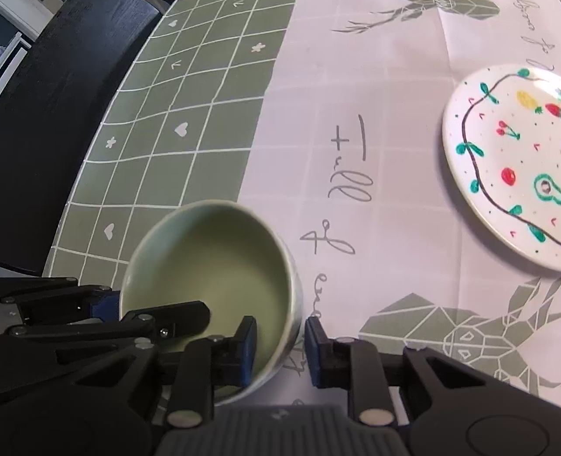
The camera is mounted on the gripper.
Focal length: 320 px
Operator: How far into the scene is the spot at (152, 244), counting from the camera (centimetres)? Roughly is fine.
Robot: 16 cm, roughly.
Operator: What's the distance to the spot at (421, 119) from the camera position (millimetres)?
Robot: 192 mm, roughly.
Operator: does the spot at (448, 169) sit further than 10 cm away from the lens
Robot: Yes
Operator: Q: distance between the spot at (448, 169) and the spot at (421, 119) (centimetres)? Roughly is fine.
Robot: Roughly 4 cm.
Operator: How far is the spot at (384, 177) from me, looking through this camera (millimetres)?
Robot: Somewhere near 187 mm.
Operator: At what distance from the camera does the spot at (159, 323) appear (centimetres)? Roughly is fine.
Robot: That's 15 cm.
